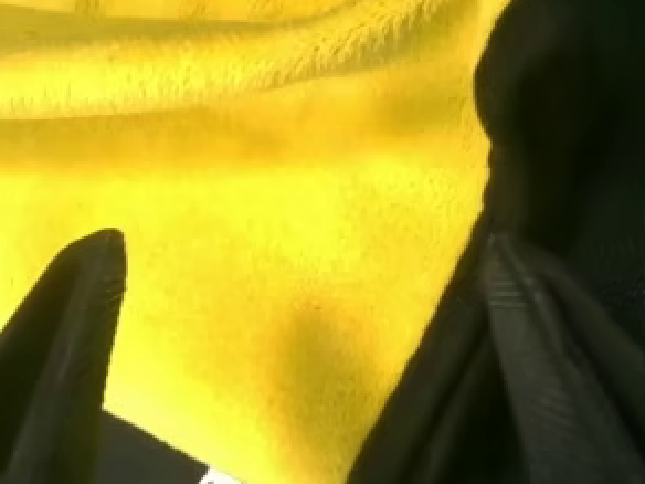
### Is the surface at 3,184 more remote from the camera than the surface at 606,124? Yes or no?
yes

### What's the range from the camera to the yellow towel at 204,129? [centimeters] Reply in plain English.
The yellow towel at 204,129 sits 18.6 cm from the camera.

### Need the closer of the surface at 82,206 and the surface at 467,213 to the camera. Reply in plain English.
Depth-wise, of the surface at 82,206 and the surface at 467,213, the nearer is the surface at 467,213.

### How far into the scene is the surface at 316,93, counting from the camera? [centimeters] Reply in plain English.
The surface at 316,93 lies at roughly 17.2 cm from the camera.

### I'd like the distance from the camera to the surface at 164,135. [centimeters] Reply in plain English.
The surface at 164,135 lies at roughly 19.0 cm from the camera.

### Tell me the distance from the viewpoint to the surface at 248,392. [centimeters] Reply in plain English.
The surface at 248,392 appears at a camera distance of 17.6 cm.

